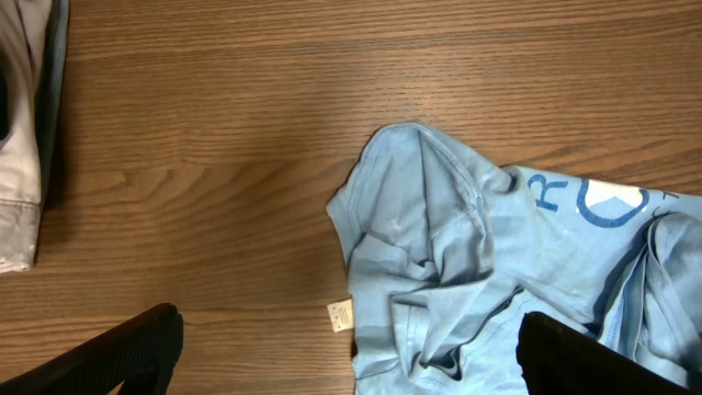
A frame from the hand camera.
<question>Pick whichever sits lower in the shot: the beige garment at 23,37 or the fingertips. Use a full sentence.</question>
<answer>The fingertips are lower in the shot.</answer>
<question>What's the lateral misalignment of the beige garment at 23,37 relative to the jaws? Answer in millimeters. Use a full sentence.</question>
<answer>The TCP must translate sideways to align with the beige garment at 23,37, by 215mm to the left.</answer>
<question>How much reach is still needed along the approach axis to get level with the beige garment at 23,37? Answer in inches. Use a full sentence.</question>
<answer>The approach-axis offset between the TCP and the beige garment at 23,37 is 7.2in.</answer>
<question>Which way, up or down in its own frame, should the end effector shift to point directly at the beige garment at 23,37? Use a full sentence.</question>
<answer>In the end effector's frame, pointing straight at the beige garment at 23,37 requires the gripper to move up.</answer>
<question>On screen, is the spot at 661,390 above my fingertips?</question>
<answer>No.</answer>
